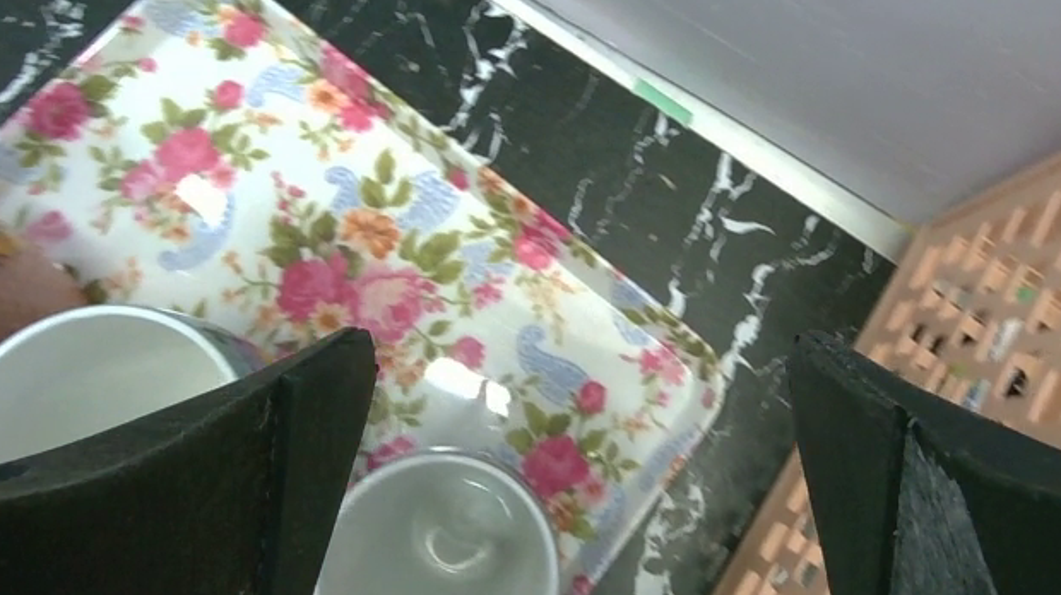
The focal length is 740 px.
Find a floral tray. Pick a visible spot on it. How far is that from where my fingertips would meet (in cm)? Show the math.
Where the fingertips would meet: at (576, 345), depth ≈ 14.9 cm
Floral tray: at (248, 197), depth ≈ 31.0 cm
Ahead = object depth - fingertip depth = 31.0 - 14.9 = 16.1 cm
Right of the fingertips ≈ -14.6 cm
Down from the fingertips ≈ -4.3 cm
Distance = sqrt(ahead^2 + right^2 + down^2) = sqrt(16.1^2 + (-14.6)^2 + (-4.3)^2) = 22.2 cm
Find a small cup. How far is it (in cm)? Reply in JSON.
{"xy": [440, 566], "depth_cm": 28.0}
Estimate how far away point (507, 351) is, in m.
0.305
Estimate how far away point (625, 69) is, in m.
0.339
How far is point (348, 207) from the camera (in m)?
0.312
